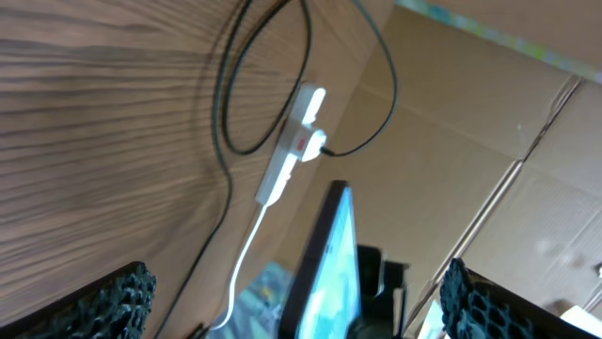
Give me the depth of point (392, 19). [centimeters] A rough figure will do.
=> 74 cm or so.
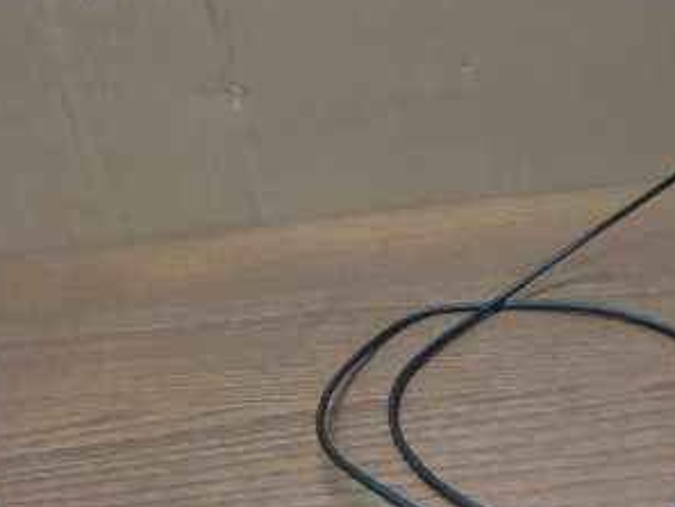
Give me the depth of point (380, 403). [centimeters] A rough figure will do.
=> 41 cm or so.
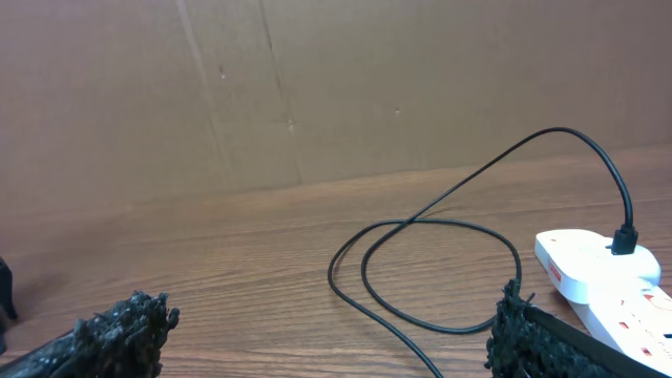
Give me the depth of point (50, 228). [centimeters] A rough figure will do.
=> 70 cm or so.
